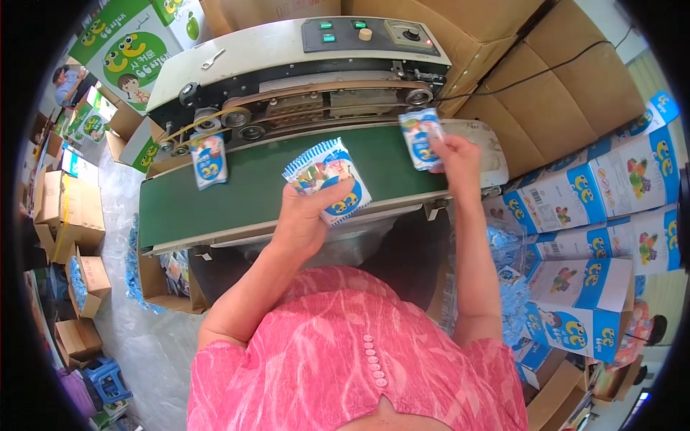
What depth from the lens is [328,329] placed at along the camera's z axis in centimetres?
24.1

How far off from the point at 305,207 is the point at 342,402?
20.5cm

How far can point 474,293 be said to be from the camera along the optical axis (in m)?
0.294

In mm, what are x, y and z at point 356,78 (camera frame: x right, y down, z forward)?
(-5, -216, 295)

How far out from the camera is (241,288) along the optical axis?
0.255 meters

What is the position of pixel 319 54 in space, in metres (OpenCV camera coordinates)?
(-0.059, -0.242, 0.258)

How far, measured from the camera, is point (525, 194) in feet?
2.351

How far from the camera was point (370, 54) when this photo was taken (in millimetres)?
271

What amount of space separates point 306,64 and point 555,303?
37.86 inches

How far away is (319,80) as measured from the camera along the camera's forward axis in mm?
284

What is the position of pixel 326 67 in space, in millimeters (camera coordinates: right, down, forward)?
(-49, -230, 278)

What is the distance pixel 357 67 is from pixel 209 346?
456 millimetres

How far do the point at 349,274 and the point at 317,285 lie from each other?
6.2 centimetres

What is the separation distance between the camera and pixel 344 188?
258mm

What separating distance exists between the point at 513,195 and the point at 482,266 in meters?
0.722

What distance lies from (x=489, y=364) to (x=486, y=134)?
0.451 meters

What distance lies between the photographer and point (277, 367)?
0.557ft

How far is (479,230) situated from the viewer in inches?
11.69
